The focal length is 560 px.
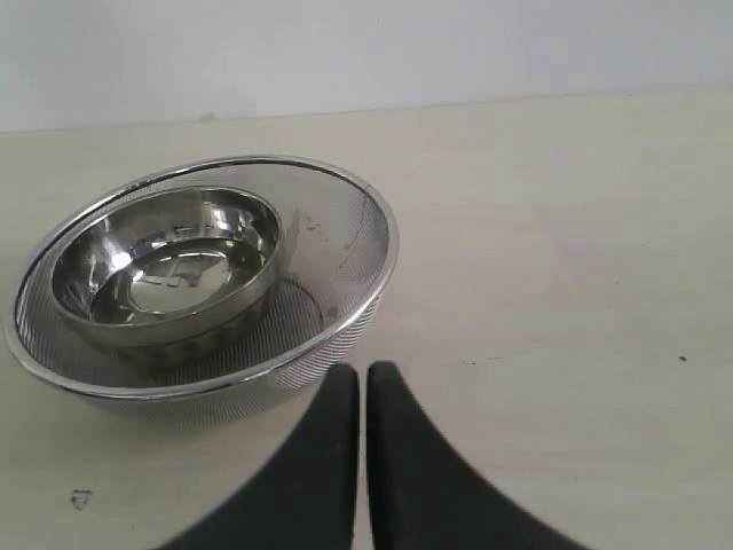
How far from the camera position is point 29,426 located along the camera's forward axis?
33.2 centimetres

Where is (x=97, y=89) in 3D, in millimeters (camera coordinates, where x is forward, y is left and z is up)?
(664, 311, 188)

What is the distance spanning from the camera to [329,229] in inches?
15.86

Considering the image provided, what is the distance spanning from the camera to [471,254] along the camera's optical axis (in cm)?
42.9

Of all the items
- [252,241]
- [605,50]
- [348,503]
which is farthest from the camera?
[605,50]

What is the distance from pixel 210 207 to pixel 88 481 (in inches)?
7.16

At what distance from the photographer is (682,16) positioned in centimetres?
59.3

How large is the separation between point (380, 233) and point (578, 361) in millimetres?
140

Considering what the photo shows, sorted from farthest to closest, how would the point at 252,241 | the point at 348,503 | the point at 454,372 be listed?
the point at 252,241, the point at 454,372, the point at 348,503

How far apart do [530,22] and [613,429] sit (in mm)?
452

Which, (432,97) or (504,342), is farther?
(432,97)

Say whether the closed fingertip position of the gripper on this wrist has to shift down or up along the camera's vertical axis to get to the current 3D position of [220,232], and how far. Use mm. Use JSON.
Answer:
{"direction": "up", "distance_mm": 45}

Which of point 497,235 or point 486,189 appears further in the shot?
point 486,189

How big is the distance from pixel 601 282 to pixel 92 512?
0.337 m

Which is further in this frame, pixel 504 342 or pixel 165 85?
pixel 165 85

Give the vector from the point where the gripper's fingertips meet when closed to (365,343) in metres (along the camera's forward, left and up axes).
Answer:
(0.243, -0.001, -0.027)

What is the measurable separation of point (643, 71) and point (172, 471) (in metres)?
0.615

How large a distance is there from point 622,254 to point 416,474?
15.20 inches

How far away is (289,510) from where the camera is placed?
0.218 ft

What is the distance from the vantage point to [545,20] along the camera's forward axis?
598mm

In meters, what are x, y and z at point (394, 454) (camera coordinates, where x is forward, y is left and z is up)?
(0.081, -0.004, -0.029)

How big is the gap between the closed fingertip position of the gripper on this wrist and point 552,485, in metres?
0.200

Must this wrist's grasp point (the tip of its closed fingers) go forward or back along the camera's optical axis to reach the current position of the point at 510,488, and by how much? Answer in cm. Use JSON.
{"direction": "forward", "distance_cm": 15.7}

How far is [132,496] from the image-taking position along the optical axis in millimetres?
290

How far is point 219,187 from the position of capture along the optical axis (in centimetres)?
39.4

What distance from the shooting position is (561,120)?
1.982ft

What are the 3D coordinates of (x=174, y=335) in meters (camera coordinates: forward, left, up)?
(0.298, 0.100, -0.044)
